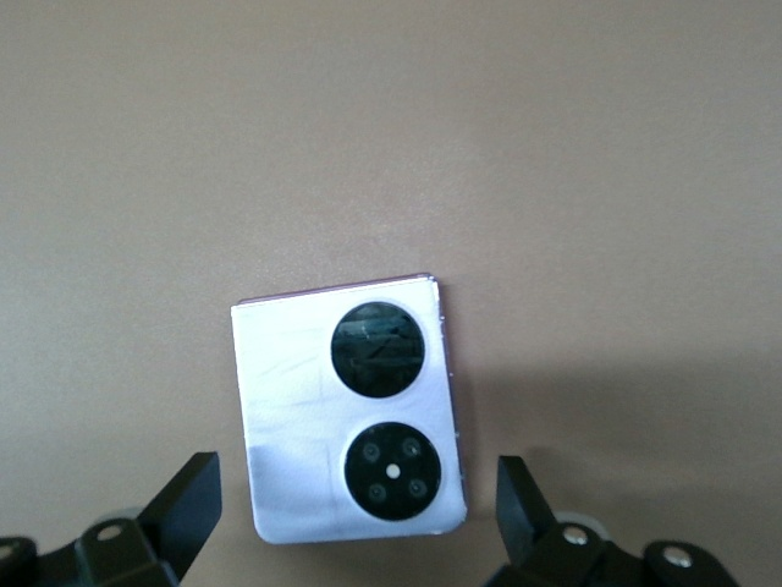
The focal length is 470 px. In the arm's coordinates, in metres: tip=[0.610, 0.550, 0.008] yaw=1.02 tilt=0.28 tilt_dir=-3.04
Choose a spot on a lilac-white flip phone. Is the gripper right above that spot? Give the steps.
Lilac-white flip phone: pixel (351, 418)
Spot straight below the gripper: (362, 467)
Gap right in the picture ≈ -0.002 m
Gap up in the picture ≈ 0.017 m
Picture right, in the arm's axes = (cos(yaw), sin(yaw)) = (cos(1.02), sin(1.02)) = (0.523, 0.852)
Picture up, in the arm's axes = (-sin(yaw), cos(yaw)) = (-0.852, 0.523)
Move = gap right · picture right + gap up · picture up = -0.002 · (0.523, 0.852) + 0.017 · (-0.852, 0.523) = (-0.016, 0.007) m
Goal = tip + move = (0.610, 0.550) + (-0.016, 0.007) = (0.594, 0.557) m
Distance to move = √((-0.016)² + 0.007²) = 0.017 m
Lined up (within 0.02 m)? 0.017 < 0.02, so yes
